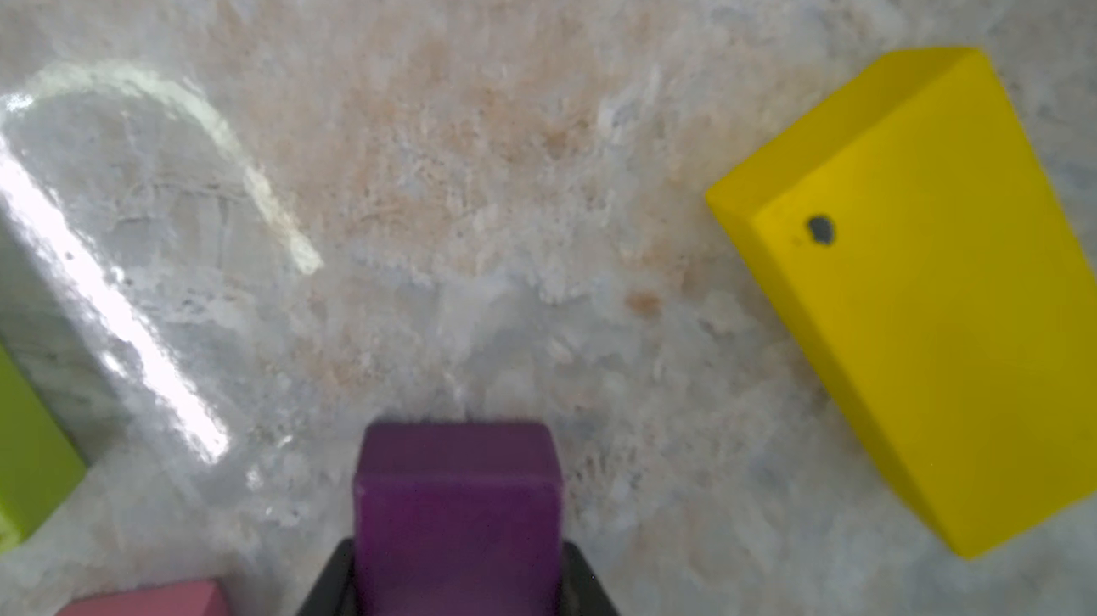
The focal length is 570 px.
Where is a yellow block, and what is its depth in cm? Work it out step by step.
Location: (945, 312)
Edges: (827, 99), (1081, 497)
Size in the image = √((1081 - 827)² + (497 - 99)²) = 472 px
Real size ≈ 6.3 cm
Distance = focal length · real size / size in the image = 570 · 6.3 / 472 = 7.6 cm
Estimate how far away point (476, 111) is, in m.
0.080
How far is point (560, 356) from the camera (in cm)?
8.9
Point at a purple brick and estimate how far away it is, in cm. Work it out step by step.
Location: (458, 489)
Edges: (357, 587), (557, 587)
Size in the image = 557 - 357 = 200 px
Real size ≈ 2.8 cm
Distance = focal length · real size / size in the image = 570 · 2.8 / 200 = 8.0 cm
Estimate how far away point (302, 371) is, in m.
0.089
